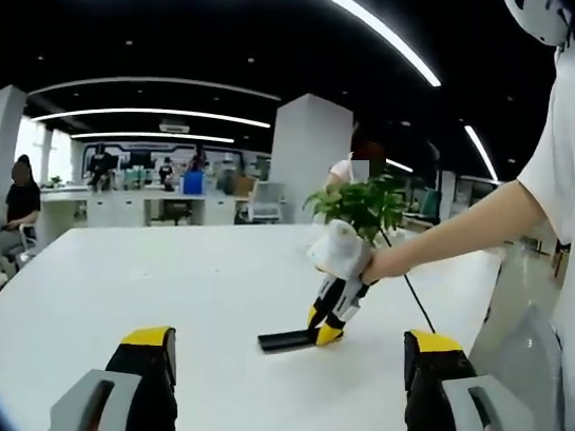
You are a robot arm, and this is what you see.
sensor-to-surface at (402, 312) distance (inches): 17.3
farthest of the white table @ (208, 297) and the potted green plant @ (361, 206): potted green plant
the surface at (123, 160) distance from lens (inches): 145.4
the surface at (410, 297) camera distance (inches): 20.2
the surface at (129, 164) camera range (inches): 148.2
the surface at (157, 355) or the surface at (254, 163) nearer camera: surface at (157, 355)
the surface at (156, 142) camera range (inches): 168.9
